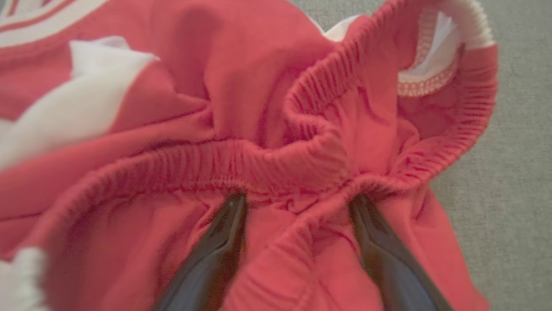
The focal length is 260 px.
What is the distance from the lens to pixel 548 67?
138mm

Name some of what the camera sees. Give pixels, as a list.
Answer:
- gathered waistband [210,161]

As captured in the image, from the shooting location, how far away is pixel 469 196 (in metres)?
0.110

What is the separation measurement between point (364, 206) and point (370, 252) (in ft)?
0.060

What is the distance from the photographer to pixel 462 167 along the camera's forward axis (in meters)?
0.114

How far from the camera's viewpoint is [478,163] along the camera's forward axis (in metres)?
0.115

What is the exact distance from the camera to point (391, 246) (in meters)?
0.072

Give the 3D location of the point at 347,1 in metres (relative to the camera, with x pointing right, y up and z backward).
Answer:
(0.038, 0.081, -0.141)

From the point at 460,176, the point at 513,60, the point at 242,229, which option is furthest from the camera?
the point at 513,60

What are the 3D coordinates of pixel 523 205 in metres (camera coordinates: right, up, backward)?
(0.116, -0.023, -0.110)

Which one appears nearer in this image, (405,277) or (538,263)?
(405,277)

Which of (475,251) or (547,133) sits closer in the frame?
(475,251)

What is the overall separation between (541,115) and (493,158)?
0.145ft

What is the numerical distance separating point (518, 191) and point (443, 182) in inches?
1.60

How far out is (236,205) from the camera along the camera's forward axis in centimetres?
9.4

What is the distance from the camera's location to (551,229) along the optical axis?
0.108 meters

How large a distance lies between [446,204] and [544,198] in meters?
0.054

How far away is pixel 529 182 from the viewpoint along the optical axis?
11.4 cm
